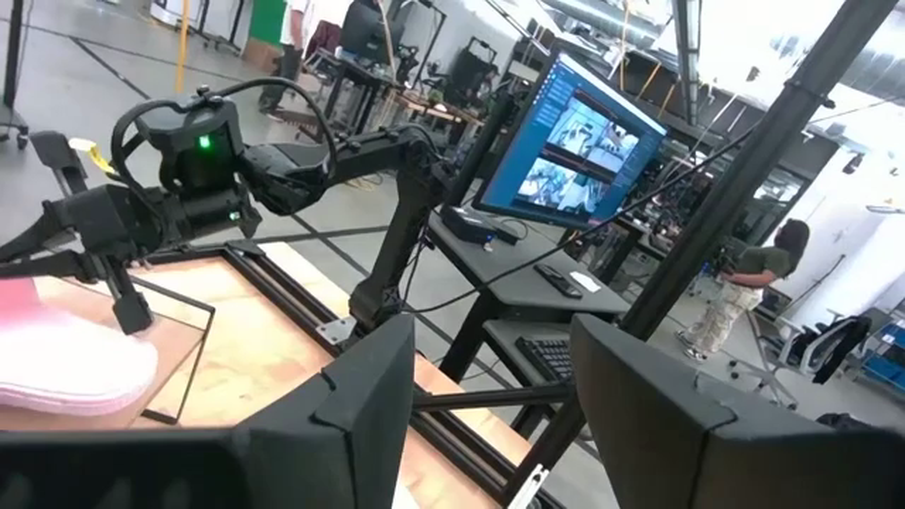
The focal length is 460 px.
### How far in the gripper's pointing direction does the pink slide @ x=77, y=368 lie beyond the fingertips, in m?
~0.234 meters

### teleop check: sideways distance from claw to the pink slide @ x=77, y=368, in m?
0.335 meters left

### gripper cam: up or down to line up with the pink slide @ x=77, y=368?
Down

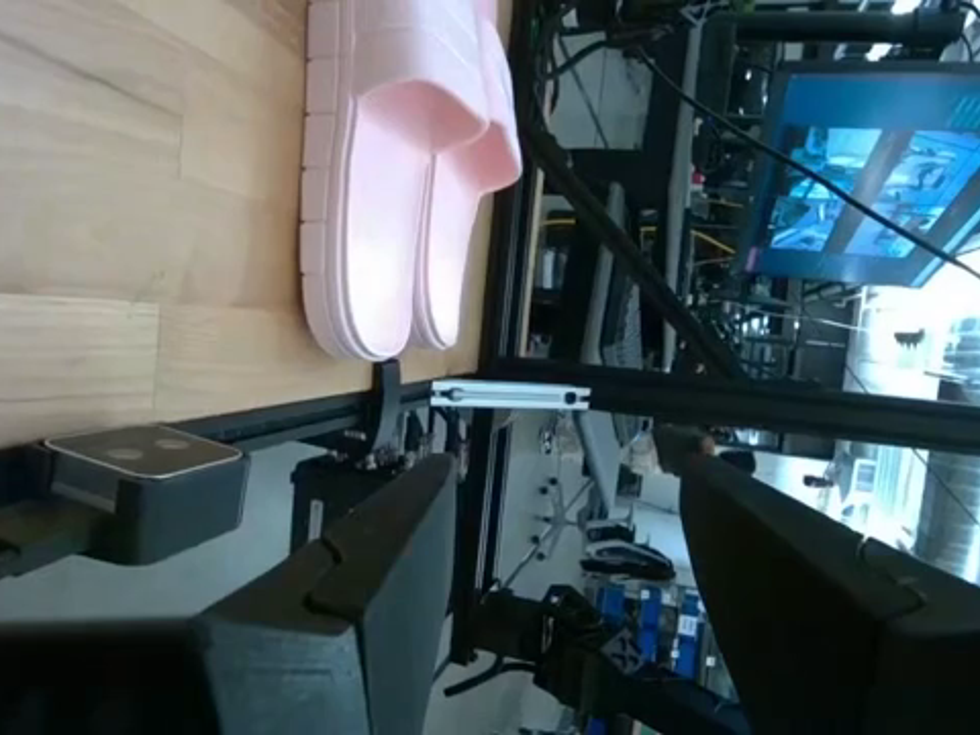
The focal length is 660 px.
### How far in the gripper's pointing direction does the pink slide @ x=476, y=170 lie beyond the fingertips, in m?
~0.355 meters

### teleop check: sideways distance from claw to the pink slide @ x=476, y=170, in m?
0.037 meters left

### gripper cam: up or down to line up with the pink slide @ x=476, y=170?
Up

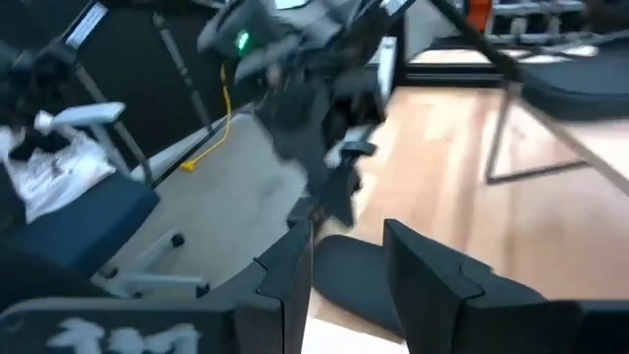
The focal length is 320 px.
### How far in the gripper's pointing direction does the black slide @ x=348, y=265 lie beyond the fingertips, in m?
~0.210 meters

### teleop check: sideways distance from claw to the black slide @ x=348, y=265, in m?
0.026 meters right

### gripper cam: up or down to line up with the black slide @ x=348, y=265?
Down

